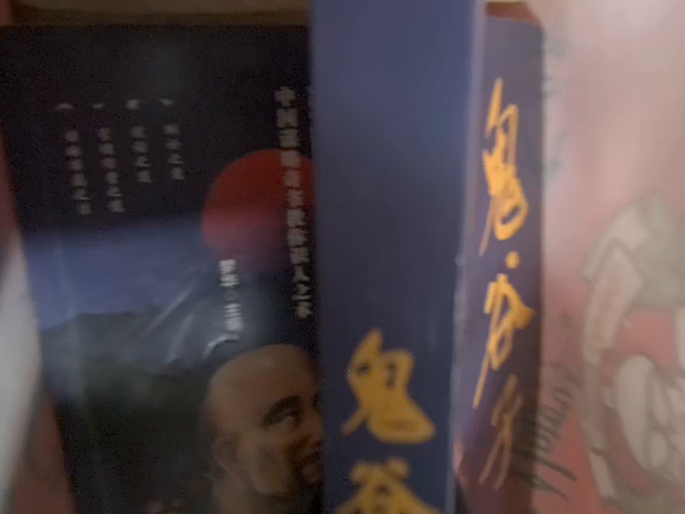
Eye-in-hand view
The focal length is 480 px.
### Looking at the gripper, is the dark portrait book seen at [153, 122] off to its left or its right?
left

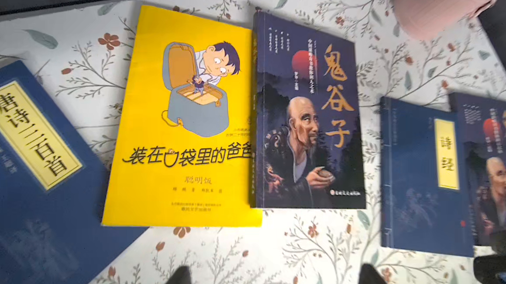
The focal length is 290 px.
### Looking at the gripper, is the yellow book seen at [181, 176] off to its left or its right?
left

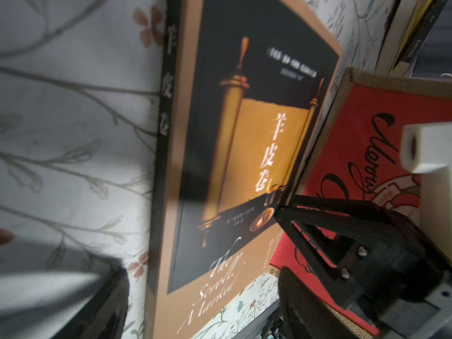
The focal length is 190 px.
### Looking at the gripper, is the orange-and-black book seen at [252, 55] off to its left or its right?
right

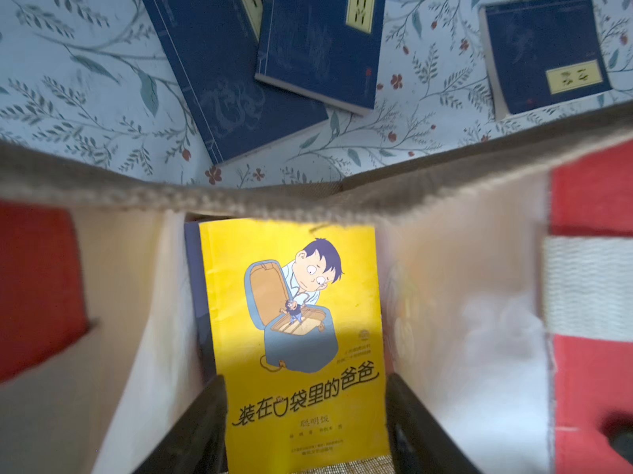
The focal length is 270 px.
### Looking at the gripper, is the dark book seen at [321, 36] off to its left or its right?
right

